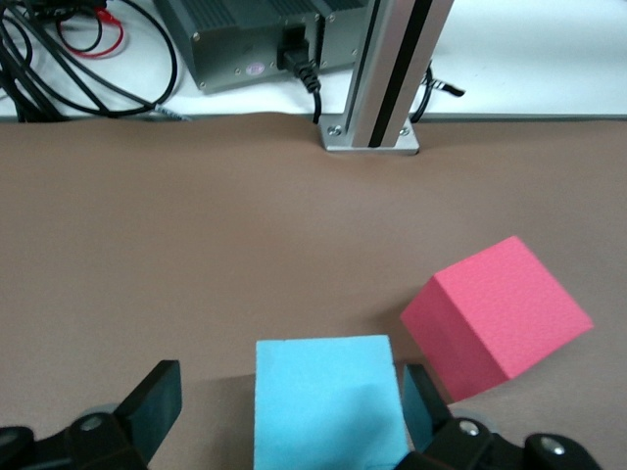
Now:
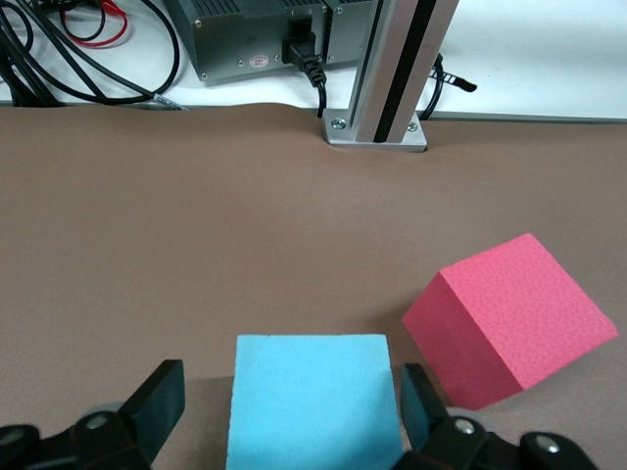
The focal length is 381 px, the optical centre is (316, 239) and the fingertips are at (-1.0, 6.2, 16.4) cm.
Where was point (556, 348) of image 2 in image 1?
[538, 341]
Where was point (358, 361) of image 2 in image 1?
[364, 360]
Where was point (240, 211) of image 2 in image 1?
[245, 218]
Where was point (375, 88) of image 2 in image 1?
[370, 98]
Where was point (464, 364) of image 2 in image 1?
[458, 357]
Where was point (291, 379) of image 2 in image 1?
[306, 378]
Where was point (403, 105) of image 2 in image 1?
[396, 112]
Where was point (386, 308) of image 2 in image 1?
[386, 307]
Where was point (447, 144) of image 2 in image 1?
[438, 146]
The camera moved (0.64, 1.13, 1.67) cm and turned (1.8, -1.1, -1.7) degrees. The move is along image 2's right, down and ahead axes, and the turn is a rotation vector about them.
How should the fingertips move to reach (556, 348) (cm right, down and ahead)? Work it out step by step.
Match in image 1: (538, 341)
Lens distortion: small
Corrected for the turn = (538, 341) rotated by (-1.8, 1.1, 1.7) degrees = (547, 362)
Shift in y = 362 - 348 = 14 px
Pixels from centre = 362 - 239 = 123 px
Depth = (focal length * move down - pixels from centre * move ahead) / shift = (381 * 1.13 - 123 * 1.67) / 14 = (430.53 - 205.41) / 14 = 225.12 / 14 = 16.1 cm
Right of the camera: about 10.3 cm
Down from the camera: about 4.7 cm
Offset = (right, down, depth) - fingertips = (10.3, 4.7, 16.1) - (-1.0, 6.2, 16.4) = (11.3, -1.5, -0.3) cm
Between the fingers? no
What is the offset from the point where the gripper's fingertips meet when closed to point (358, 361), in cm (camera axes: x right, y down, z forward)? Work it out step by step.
Match in image 1: (364, 360)
Lens distortion: small
Corrected for the turn = (364, 360) rotated by (-1.8, 1.1, 1.7) degrees = (368, 375)
Shift in y = 375 - 361 = 14 px
Pixels from centre = 375 - 239 = 136 px
Depth = (focal length * move down - pixels from centre * move ahead) / shift = (381 * 1.13 - 136 * 1.67) / 14 = (430.53 - 227.12) / 14 = 203.41 / 14 = 14.5 cm
Right of the camera = (x - centre x) * depth / focal length = (358 - 316) * 14.5 / 381 = 1.6 cm
Down from the camera = (y - centre y) * depth / focal length = (361 - 239) * 14.5 / 381 = 4.6 cm
Offset = (right, down, depth) - fingertips = (1.6, 4.6, 14.5) - (-1.0, 6.2, 16.4) = (2.6, -1.6, -1.9) cm
Between the fingers? maybe
